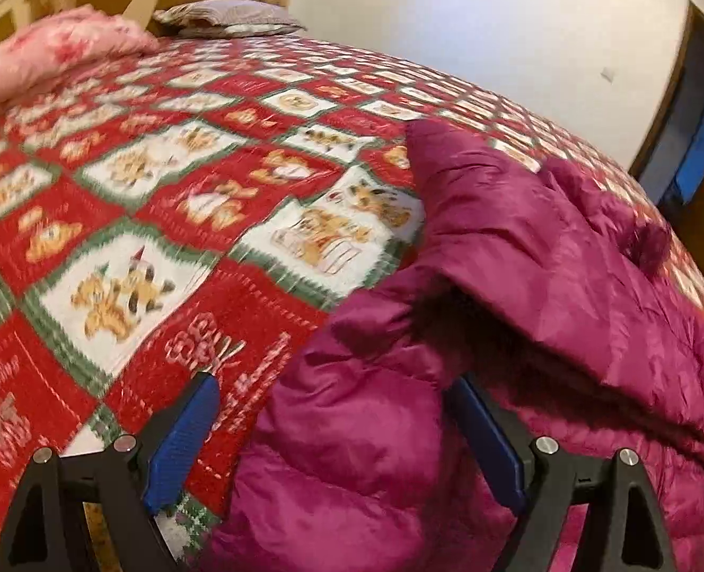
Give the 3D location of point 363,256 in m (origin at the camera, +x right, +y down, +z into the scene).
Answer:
(0.007, -0.017, 0.186)

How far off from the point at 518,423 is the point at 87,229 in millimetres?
235

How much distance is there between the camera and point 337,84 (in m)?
0.48

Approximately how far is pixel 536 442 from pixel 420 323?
6.6 cm

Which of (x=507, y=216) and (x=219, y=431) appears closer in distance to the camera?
(x=219, y=431)

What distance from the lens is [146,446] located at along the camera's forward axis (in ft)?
0.20

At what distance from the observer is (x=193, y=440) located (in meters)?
0.08

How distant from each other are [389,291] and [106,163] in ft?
0.84

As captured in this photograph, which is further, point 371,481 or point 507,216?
point 507,216

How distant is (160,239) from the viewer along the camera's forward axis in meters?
0.16

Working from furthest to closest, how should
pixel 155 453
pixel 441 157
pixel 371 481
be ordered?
pixel 441 157, pixel 371 481, pixel 155 453

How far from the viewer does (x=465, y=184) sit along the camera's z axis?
15.3cm

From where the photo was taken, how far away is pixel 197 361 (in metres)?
0.12

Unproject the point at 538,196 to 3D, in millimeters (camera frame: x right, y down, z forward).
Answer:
(103, -49, 155)

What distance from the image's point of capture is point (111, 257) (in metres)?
0.14

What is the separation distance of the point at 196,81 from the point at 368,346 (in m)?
0.51

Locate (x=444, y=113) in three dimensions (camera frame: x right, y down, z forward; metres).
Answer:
(0.160, -0.292, 0.485)

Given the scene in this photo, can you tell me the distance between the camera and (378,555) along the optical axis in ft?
0.25

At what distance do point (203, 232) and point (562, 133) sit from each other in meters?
1.13

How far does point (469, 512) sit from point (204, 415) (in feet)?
0.31

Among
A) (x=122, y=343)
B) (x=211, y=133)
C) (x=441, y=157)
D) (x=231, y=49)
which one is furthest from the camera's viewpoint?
(x=231, y=49)

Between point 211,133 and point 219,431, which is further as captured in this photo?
point 211,133

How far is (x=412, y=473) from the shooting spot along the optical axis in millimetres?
93
